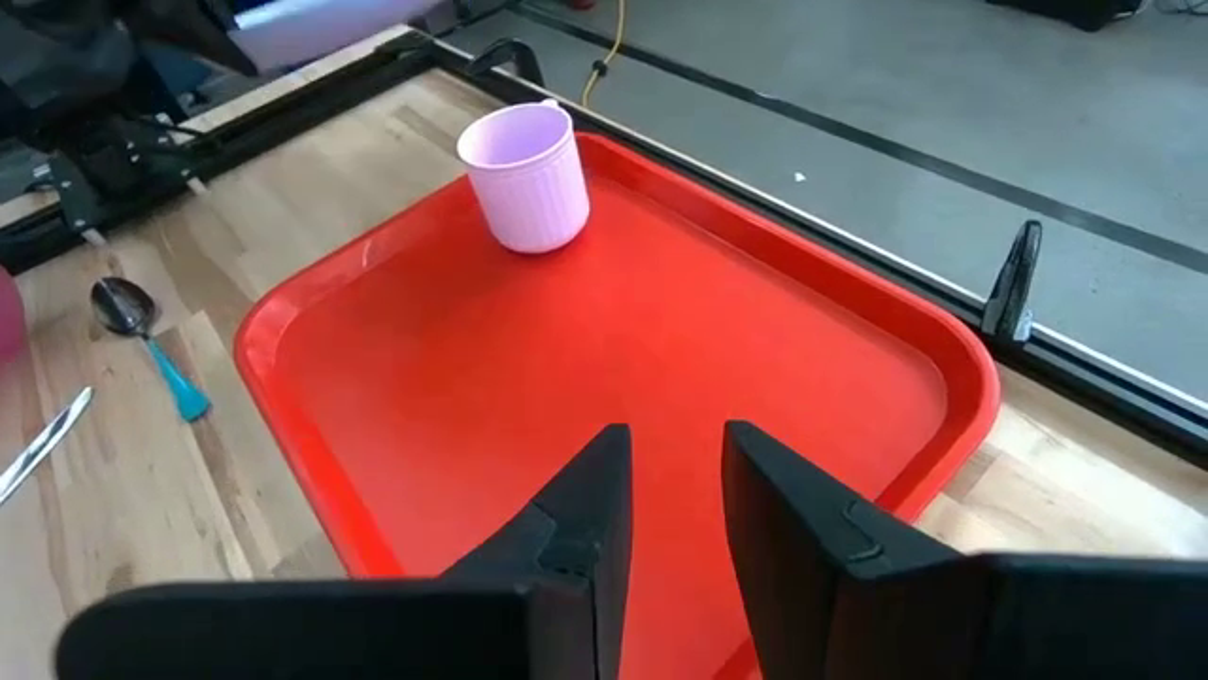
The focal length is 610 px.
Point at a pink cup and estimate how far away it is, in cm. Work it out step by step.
Pixel: (538, 186)
Endpoints: (503, 110), (560, 246)
Size in the image = √((560 - 503)² + (246 - 110)²) = 147 px
Real size ≈ 11.4 cm
Depth = focal length · real size / size in the image = 610 · 11.4 / 147 = 47.3 cm
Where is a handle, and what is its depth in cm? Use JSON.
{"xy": [191, 397], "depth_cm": 44.8}
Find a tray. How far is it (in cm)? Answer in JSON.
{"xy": [442, 357], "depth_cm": 43.8}
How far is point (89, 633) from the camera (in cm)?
3.4
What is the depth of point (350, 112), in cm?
72.1
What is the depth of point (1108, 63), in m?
2.10
